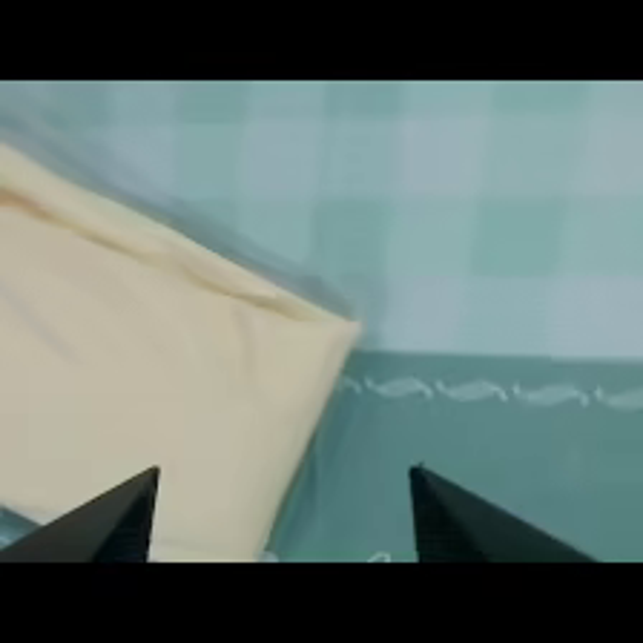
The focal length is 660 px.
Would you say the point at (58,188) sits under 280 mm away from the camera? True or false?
False
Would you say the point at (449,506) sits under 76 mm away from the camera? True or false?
False
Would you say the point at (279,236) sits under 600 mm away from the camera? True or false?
True
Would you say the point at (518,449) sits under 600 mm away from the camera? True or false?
True
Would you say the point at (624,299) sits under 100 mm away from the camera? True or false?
False
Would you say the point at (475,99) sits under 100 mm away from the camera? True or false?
False
